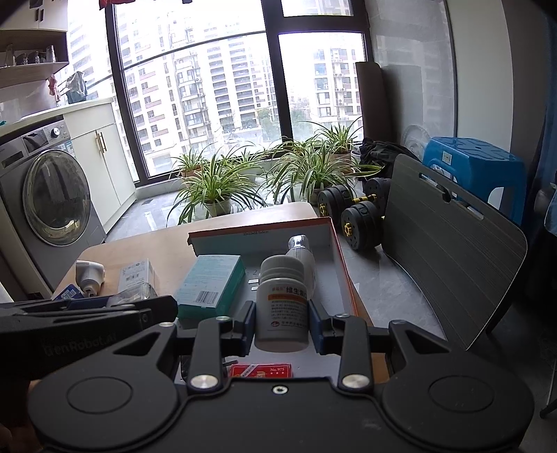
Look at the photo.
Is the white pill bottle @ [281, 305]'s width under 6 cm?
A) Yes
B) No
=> A
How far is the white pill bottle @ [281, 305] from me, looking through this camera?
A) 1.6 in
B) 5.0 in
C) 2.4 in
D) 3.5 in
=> B
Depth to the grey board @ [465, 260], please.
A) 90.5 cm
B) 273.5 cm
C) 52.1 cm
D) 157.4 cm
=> C
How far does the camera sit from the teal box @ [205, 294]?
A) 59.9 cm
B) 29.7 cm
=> B
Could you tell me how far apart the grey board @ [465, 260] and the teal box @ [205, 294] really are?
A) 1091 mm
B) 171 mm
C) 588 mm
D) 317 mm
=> C
